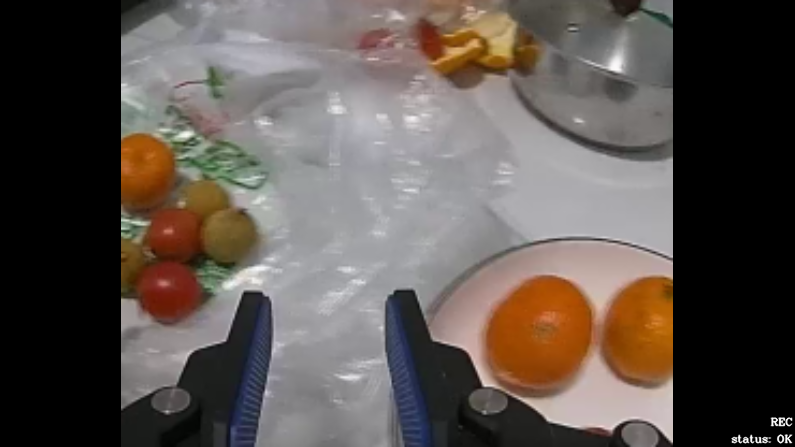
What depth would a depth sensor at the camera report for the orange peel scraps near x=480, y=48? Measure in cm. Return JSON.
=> {"estimate_cm": 37.3}
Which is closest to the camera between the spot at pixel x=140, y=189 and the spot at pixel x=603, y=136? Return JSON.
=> {"estimate": "spot at pixel x=140, y=189"}
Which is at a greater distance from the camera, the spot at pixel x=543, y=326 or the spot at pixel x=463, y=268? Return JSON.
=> {"estimate": "spot at pixel x=463, y=268"}
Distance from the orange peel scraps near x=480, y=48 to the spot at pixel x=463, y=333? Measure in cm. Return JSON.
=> {"estimate_cm": 25.3}
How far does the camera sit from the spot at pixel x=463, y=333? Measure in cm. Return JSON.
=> {"estimate_cm": 19.6}
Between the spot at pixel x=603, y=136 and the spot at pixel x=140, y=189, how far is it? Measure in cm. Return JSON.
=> {"estimate_cm": 29.0}
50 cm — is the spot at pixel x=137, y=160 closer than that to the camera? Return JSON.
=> {"estimate": true}
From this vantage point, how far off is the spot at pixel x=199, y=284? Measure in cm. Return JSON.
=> {"estimate_cm": 20.3}
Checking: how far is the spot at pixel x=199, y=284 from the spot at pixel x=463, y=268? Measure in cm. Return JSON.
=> {"estimate_cm": 11.0}
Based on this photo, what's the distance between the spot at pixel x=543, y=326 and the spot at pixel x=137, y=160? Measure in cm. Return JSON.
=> {"estimate_cm": 20.1}
